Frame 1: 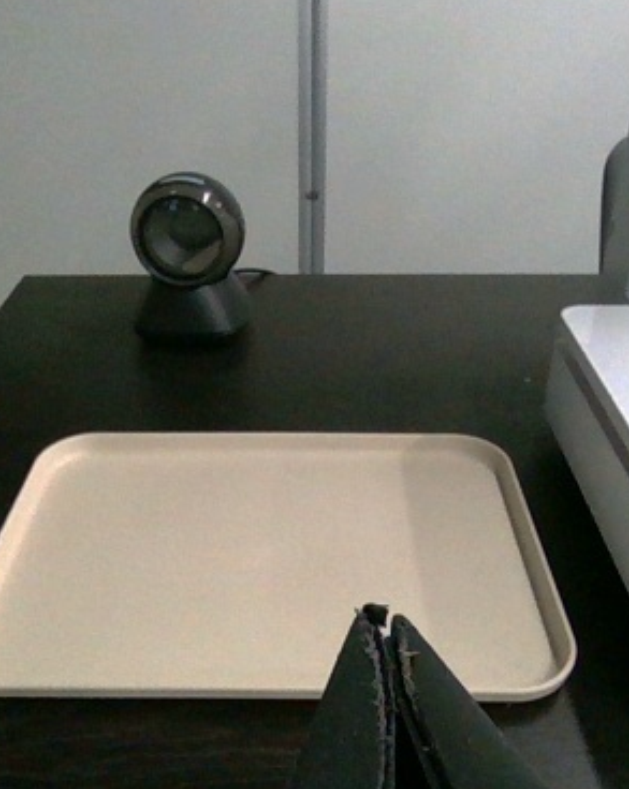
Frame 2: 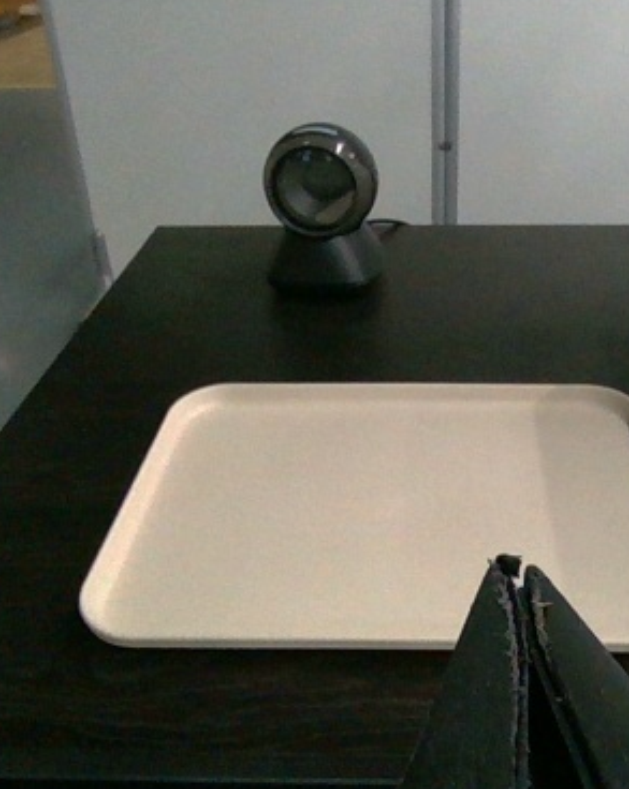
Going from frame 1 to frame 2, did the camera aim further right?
No.
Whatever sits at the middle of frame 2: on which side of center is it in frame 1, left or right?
Left.
